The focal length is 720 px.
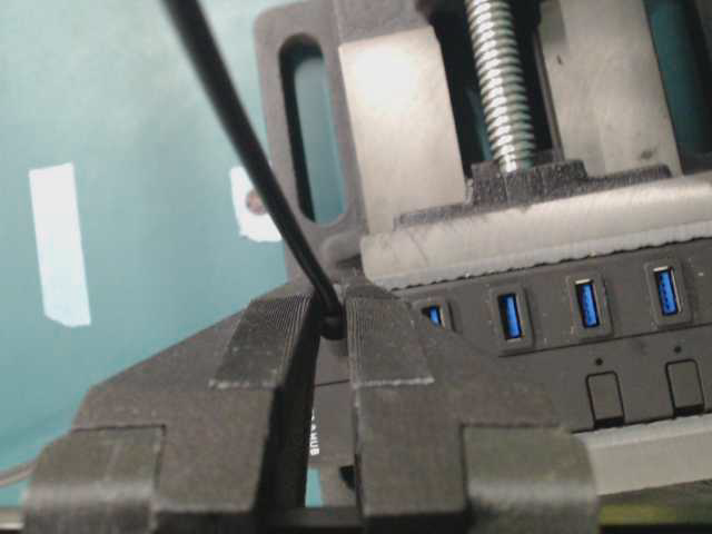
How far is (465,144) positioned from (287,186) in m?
0.065

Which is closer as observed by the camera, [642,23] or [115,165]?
[642,23]

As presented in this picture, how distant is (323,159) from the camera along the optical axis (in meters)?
0.268

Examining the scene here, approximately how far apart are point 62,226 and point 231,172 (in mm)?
69

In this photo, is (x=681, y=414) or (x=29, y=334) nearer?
(x=681, y=414)

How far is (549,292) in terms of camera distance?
19.6 cm

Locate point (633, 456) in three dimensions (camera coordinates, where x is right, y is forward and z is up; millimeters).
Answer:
(74, 191, -48)

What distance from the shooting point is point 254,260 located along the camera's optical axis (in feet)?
0.874

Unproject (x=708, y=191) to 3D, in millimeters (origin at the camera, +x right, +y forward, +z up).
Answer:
(96, 194, 23)

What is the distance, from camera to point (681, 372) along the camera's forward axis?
190 millimetres

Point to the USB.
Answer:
(332, 325)

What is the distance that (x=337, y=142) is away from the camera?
0.259 meters

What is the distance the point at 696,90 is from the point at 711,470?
0.439 ft

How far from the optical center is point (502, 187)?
8.18 inches

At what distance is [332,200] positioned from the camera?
266 millimetres

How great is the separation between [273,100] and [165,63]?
47mm

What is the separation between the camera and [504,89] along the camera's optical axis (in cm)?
21.5

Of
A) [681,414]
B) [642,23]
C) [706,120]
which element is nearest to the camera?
[681,414]
